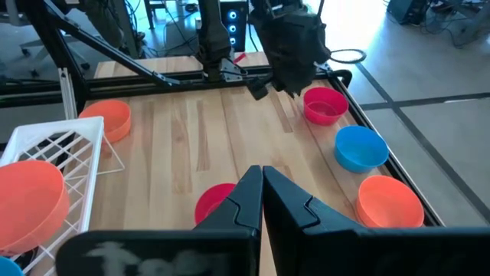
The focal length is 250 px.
8.6cm: is the blue mini bowl at pixel [361, 148] wider than that? Yes or no?
=> yes
Which is closer: the blue mini bowl at pixel [361, 148], the orange bowl at pixel [34, 199]?
=> the orange bowl
Give me the direct distance from the blue mini bowl at pixel [361, 148] to the red mini bowl at pixel [213, 196]. [centimeters] Round it.
=> 37cm
Let me know the depth of the red mini bowl at pixel [213, 196]. [centimeters] Round it.
=> 49cm
